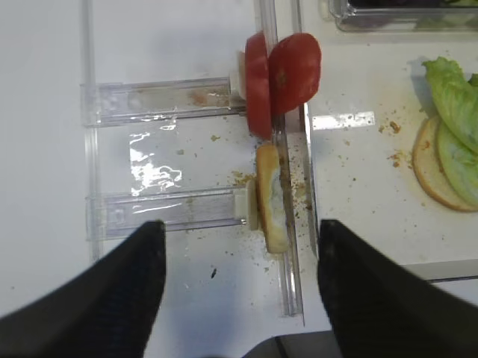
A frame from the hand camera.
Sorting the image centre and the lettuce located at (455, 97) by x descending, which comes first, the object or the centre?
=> the object
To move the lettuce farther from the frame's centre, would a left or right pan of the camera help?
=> left
